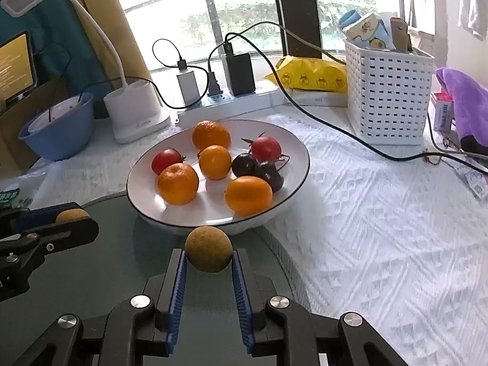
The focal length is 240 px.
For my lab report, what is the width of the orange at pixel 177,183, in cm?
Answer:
Something like 3.7 cm.
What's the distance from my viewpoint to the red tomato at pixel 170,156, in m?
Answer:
About 0.256 m from the camera.
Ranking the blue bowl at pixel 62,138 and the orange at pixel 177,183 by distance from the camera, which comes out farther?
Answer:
the blue bowl
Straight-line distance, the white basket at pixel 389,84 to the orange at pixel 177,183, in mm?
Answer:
246 mm or so.
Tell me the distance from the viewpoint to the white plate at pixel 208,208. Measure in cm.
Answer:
It's 21.7 cm away.
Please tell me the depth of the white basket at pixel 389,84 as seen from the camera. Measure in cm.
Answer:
Approximately 18.9 cm.
